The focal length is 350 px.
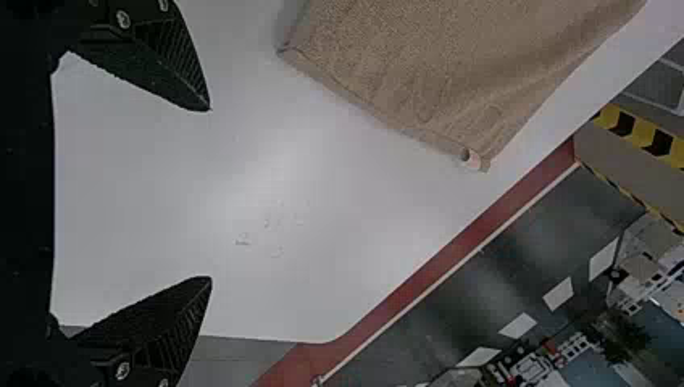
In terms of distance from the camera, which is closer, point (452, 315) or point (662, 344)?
point (452, 315)

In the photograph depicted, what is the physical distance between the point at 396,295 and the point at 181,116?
8.842 ft

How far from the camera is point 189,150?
25.4 centimetres

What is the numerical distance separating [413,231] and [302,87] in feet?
0.92

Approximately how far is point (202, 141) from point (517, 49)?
28.7 centimetres

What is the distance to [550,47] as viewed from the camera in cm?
34.1

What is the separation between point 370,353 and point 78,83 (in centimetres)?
359.9

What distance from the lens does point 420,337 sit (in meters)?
3.85

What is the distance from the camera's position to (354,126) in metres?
0.31

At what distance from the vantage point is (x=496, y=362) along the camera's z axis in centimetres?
815.4

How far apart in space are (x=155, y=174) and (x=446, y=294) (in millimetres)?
3385

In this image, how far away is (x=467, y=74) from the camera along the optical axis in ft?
1.02

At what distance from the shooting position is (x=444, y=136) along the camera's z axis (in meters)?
0.36

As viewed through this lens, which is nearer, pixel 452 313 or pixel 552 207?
pixel 552 207

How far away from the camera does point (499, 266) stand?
3.55 m

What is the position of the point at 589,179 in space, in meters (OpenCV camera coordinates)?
(2.202, -0.111, 3.156)

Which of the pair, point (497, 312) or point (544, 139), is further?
point (497, 312)

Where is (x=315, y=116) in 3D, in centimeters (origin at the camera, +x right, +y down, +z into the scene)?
(-2.6, -6.2, 28.7)

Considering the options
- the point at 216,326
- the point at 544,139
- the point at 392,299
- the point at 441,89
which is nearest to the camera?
the point at 441,89

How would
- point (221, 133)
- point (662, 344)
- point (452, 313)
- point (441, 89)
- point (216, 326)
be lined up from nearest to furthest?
point (221, 133) < point (441, 89) < point (216, 326) < point (452, 313) < point (662, 344)

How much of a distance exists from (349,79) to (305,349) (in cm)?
264.3

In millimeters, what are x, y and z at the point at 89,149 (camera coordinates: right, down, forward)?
(-165, -27, 223)

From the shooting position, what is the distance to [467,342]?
5.20 metres
